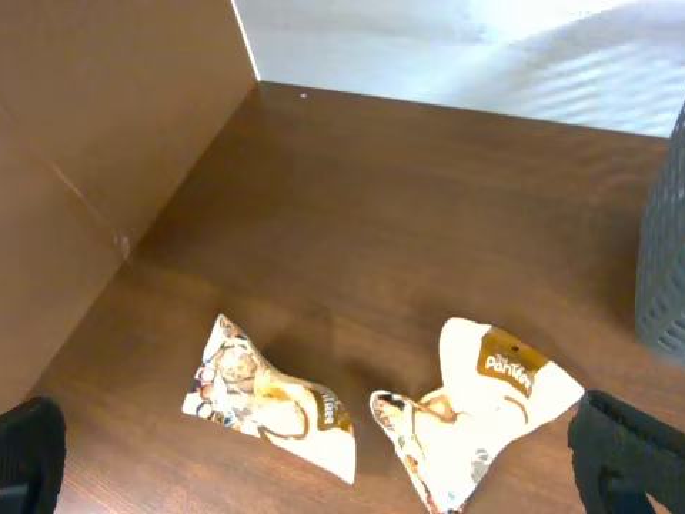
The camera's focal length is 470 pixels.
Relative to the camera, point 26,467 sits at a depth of 3.3 inches.
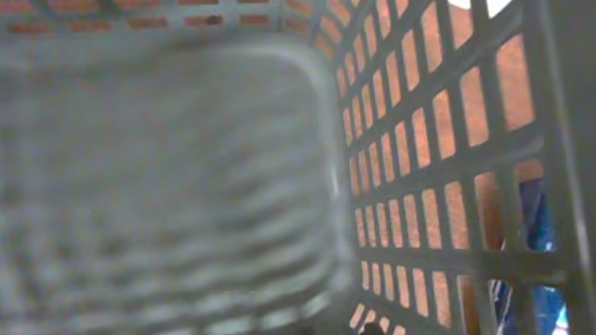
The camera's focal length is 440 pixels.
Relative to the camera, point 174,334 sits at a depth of 11.8 inches.
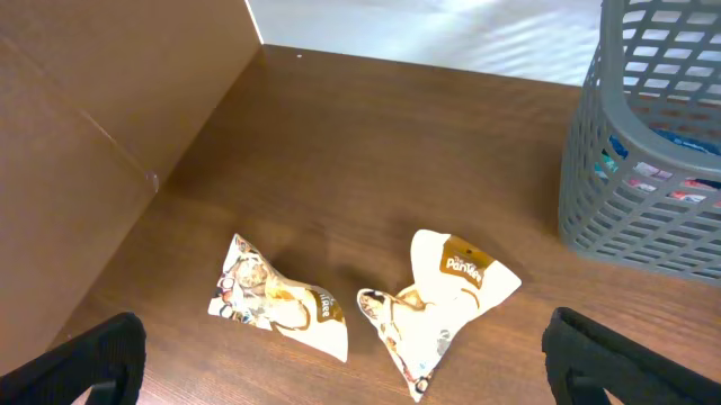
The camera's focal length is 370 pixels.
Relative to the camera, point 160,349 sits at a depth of 20.4 inches.
